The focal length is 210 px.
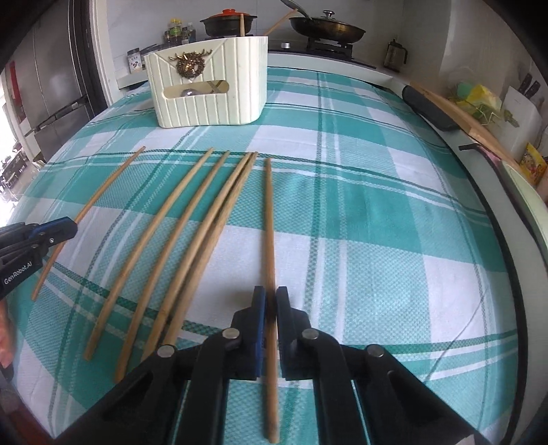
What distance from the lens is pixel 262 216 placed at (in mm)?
164

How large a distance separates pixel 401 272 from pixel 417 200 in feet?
0.327

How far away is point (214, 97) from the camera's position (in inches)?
8.63

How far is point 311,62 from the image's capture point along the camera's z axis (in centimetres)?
47.5

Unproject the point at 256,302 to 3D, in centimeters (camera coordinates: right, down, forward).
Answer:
(-0.7, 3.3, 10.1)

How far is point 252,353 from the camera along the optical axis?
66 mm

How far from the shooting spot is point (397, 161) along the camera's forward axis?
0.224 metres

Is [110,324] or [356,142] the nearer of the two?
[110,324]

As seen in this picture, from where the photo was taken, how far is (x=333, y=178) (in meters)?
0.194

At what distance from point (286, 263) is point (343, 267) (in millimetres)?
40

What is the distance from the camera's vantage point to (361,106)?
13.29 inches

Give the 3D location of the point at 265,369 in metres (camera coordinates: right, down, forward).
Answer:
(-0.003, 0.075, 0.102)

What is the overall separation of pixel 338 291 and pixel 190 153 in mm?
208

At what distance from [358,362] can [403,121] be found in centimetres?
45.5

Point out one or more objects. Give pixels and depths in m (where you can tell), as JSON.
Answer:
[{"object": "holder", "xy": [209, 85], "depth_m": 0.211}, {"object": "wooden board", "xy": [451, 113]}, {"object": "pan", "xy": [325, 25]}]

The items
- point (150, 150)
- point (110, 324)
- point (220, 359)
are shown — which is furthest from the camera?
point (150, 150)

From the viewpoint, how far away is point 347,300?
0.126 metres

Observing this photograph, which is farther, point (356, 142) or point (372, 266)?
point (356, 142)
